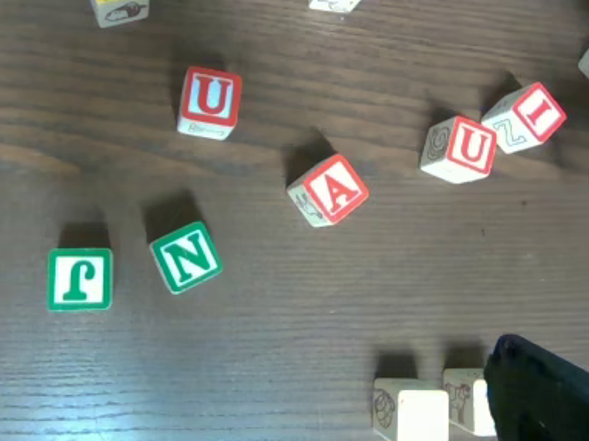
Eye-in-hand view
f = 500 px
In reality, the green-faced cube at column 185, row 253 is 30 mm wide.
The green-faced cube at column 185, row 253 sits 257 mm from the camera.
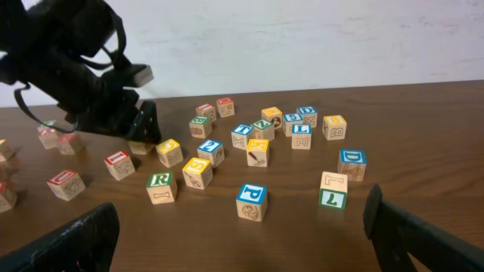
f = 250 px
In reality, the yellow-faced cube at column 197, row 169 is 44 mm wide.
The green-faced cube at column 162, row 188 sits 315 mm from the camera.
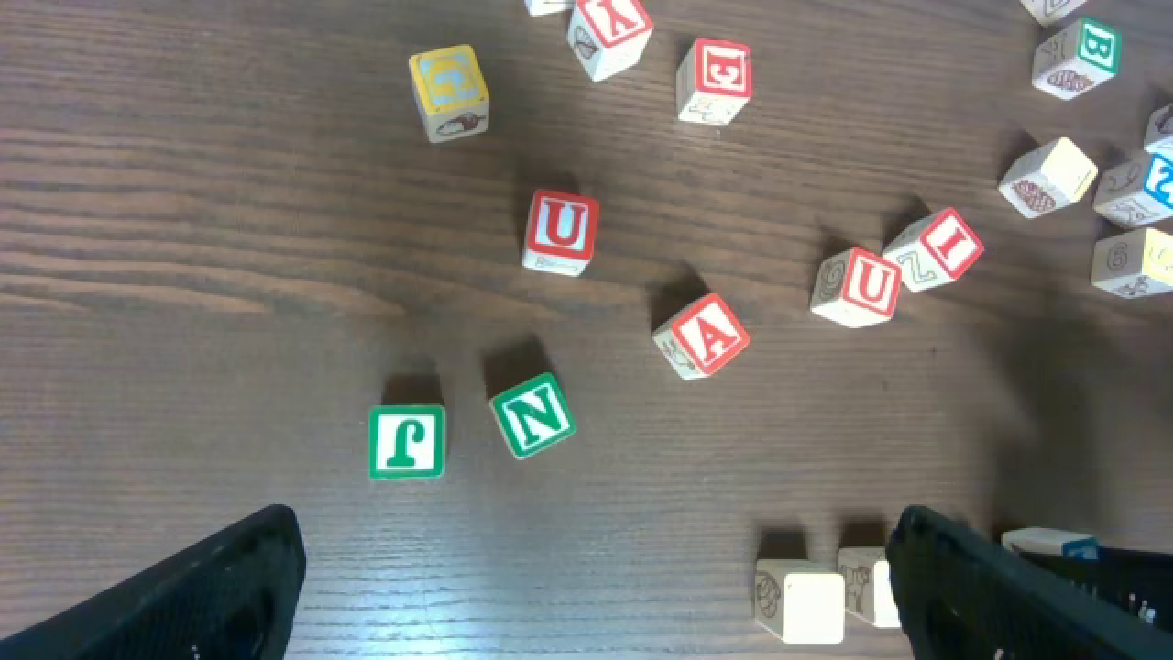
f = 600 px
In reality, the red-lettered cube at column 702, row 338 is 37 mm wide.
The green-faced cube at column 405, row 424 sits 249 mm from the camera.
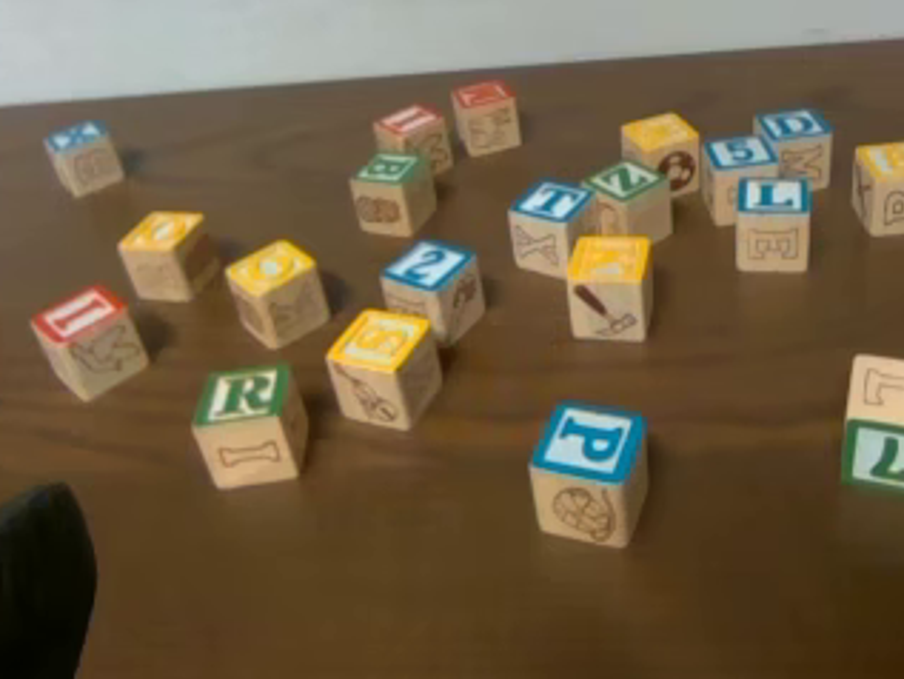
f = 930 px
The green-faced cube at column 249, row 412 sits 315 mm from the camera.
